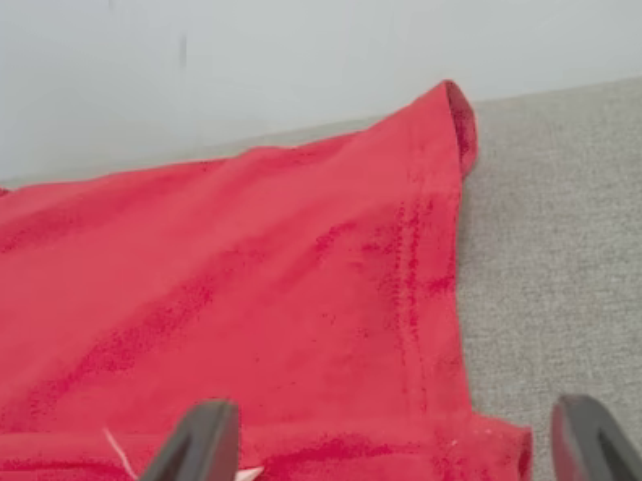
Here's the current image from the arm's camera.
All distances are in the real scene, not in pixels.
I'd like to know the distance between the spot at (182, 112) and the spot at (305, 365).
37.9 centimeters or so.
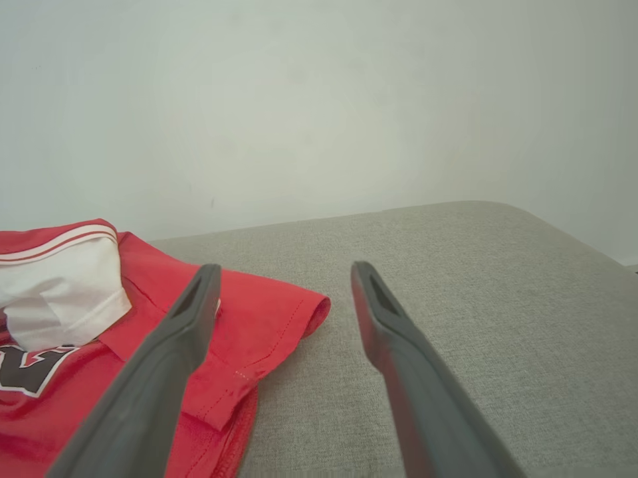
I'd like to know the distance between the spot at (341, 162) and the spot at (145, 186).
37.1 centimeters or so.
